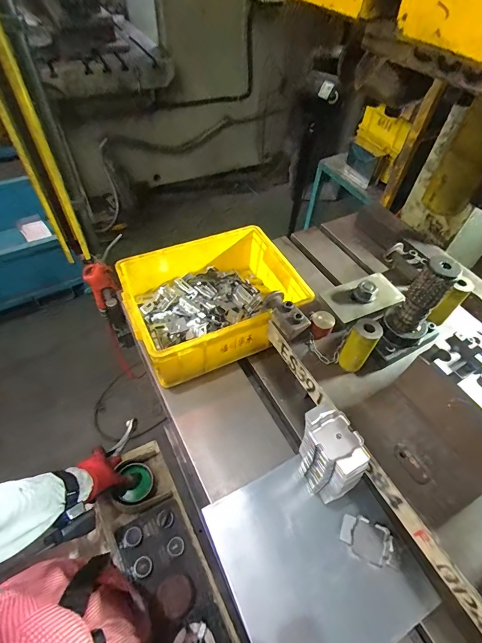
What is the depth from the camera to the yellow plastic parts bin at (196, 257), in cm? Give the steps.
Edges: (131, 330), (293, 267)
True size parallel to the image plane: about 37.4 cm
Size in pixels = sqrt((293 - 131)^2 + (330 - 267)^2) = 174 px
Focal length: about 330 px
Distance from the camera = focal length * true size / size in pixels = 330 * 37.4 / 174 = 70.9 cm
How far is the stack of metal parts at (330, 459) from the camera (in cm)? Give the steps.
Edges: (325, 404), (325, 504)
True size parallel to the image plane: about 15.0 cm
Size in pixels = 504 - 404 = 100 px
Distance from the camera = focal length * true size / size in pixels = 330 * 15.0 / 100 = 49.5 cm
